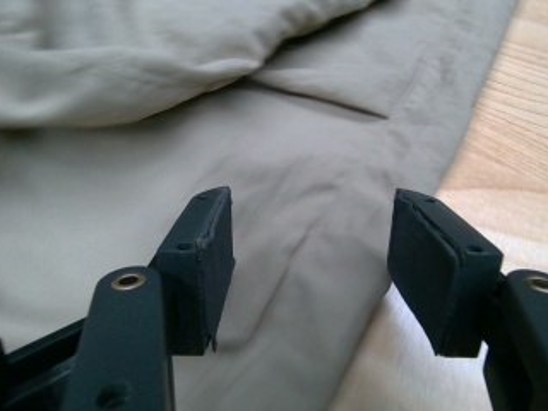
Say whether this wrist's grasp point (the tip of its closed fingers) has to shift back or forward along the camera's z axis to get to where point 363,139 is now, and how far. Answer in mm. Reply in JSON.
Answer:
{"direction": "forward", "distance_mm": 23}

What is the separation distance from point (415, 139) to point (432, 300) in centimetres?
7.6

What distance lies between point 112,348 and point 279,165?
0.275 feet

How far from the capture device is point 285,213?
113mm

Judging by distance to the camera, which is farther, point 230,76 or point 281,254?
point 230,76

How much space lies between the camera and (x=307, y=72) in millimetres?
159

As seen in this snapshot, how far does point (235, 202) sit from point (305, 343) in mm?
48

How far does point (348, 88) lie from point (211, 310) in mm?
113

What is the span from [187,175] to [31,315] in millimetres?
59

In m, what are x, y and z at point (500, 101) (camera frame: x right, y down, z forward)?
(0.096, -0.044, 0.155)

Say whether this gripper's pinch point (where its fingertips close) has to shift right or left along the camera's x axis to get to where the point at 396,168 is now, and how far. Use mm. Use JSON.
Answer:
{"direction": "right", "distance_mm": 30}

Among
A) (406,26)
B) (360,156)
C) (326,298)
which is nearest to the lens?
(326,298)

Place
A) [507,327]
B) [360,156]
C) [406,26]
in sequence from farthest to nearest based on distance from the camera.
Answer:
1. [406,26]
2. [360,156]
3. [507,327]

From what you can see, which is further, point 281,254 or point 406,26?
point 406,26

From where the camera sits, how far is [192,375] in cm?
8.8

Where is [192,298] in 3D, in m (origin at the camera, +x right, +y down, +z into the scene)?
(-0.016, 0.018, 0.072)

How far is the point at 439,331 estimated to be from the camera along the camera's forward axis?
0.242 ft

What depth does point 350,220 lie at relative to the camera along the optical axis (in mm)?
109

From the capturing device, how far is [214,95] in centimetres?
15.8

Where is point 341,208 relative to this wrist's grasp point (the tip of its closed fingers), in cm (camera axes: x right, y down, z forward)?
(0.9, -0.6, 0.0)

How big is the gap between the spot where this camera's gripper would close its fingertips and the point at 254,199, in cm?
2.0

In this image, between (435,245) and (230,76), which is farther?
(230,76)

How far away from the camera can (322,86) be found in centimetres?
15.4

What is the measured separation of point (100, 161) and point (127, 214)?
0.095 feet

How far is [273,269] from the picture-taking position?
0.10 metres

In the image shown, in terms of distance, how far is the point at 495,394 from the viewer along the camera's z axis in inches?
2.56

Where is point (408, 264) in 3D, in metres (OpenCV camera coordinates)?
(0.032, 0.014, 0.087)
